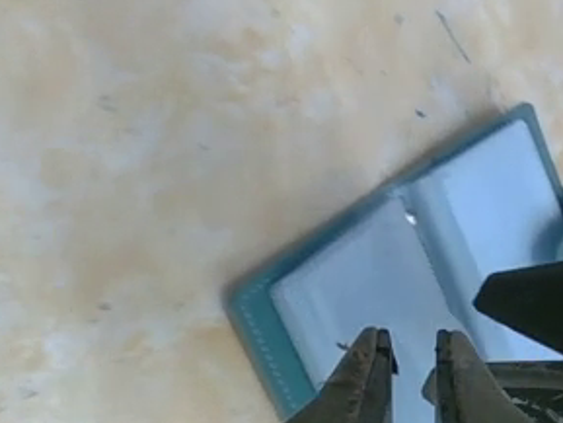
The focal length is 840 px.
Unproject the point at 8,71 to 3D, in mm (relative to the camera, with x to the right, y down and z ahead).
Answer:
(-67, -35, 225)

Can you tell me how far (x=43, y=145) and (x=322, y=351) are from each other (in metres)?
0.10

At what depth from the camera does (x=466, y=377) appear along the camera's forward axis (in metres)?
0.11

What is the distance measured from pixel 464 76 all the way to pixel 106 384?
183 millimetres

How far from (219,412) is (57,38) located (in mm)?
112

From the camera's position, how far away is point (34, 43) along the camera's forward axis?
9.04 inches

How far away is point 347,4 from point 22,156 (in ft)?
0.42

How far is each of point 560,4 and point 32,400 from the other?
284 millimetres

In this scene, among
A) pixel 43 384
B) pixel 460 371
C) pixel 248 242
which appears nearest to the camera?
pixel 460 371

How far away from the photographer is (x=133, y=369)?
23.5cm

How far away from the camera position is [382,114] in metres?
0.30

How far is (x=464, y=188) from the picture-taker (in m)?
0.30

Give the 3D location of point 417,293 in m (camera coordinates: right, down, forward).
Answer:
(0.048, 0.028, 0.287)

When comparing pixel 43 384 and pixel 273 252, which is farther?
pixel 273 252

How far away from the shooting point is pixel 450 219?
0.30 meters

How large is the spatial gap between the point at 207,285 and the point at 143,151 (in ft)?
0.14

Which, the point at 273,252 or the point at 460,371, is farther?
the point at 273,252

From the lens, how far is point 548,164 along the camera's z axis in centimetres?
32.6

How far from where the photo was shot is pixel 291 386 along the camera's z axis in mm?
257

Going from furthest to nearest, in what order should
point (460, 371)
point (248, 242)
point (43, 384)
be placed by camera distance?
point (248, 242)
point (43, 384)
point (460, 371)

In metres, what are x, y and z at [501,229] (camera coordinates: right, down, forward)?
(0.083, 0.007, 0.308)

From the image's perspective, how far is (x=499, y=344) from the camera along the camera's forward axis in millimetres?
303
